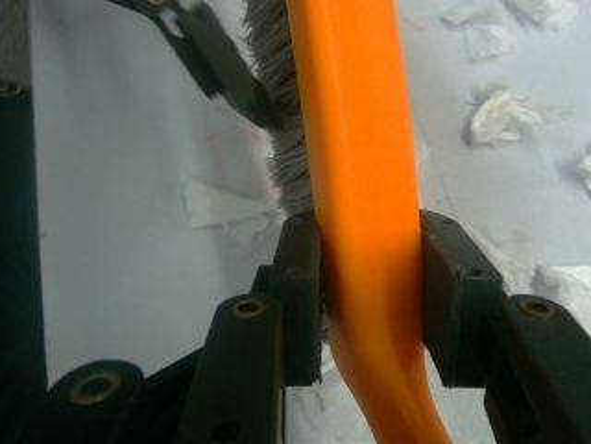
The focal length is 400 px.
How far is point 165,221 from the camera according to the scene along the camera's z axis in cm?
19.9

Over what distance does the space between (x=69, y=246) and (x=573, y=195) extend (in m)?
0.259

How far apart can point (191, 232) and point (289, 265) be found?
5.08 inches

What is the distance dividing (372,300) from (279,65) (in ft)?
0.225

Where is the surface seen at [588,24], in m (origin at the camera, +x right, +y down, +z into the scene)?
(0.195, -0.132, 0.249)

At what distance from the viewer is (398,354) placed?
0.286 feet

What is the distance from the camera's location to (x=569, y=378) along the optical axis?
2.00 inches

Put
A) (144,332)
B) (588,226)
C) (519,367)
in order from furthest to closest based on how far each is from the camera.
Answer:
(588,226), (144,332), (519,367)

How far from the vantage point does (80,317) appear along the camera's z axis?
0.604 ft

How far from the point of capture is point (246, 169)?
0.690 ft

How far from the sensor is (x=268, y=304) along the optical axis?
0.239 ft

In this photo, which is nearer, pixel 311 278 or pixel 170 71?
pixel 311 278

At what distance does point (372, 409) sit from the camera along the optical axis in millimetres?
91

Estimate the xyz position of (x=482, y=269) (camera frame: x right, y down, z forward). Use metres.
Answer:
(0.035, 0.009, 0.073)

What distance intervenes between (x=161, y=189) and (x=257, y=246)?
0.184 ft

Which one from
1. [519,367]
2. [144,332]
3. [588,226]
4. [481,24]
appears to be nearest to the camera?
[519,367]

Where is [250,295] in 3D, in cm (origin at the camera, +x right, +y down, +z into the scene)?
(-0.8, 1.4, 7.6)

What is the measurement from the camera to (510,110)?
0.220 metres

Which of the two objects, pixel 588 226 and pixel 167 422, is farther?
pixel 588 226

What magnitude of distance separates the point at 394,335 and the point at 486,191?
15.2 cm

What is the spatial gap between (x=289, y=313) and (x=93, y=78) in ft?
0.678

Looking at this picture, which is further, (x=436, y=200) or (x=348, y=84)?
(x=436, y=200)

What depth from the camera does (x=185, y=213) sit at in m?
0.201
